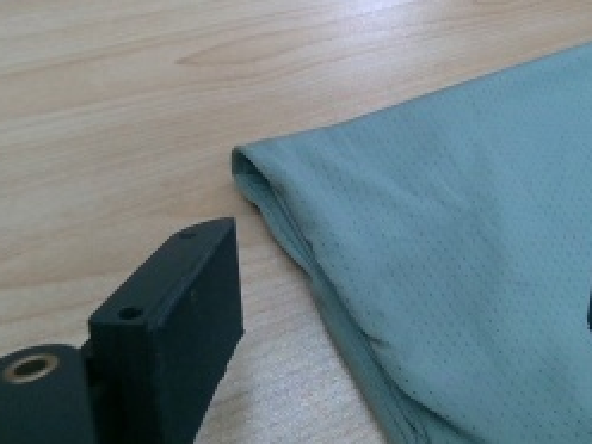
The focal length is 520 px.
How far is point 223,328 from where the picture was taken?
0.09 meters

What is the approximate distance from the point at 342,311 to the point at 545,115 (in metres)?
0.11

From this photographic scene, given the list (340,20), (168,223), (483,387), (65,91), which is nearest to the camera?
(483,387)

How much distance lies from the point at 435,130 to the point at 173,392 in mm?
131

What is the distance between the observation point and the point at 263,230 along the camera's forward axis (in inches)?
5.91

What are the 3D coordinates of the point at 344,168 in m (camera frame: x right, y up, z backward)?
(0.015, 0.016, -0.158)

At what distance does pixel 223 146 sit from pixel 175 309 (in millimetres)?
99

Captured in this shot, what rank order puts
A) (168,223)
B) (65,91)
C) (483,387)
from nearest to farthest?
(483,387) < (168,223) < (65,91)

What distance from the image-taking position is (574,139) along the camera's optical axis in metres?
0.17

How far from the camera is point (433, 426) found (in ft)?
0.40

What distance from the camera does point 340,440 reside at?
0.402 ft

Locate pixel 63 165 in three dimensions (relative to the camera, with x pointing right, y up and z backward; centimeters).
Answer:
(-6.6, 1.6, -15.6)

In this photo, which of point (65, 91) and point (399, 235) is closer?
point (399, 235)

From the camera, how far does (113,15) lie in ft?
0.62

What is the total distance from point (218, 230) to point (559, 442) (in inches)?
3.93

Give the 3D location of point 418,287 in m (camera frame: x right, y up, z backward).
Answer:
(0.035, -0.018, -0.142)

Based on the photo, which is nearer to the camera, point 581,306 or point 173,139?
point 581,306

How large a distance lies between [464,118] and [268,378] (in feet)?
0.36

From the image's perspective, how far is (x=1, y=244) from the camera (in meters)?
0.14

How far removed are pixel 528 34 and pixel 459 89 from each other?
52mm

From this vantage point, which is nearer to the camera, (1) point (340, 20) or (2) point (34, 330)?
(2) point (34, 330)

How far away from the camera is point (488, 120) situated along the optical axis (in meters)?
0.17

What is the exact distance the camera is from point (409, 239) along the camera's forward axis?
150 millimetres
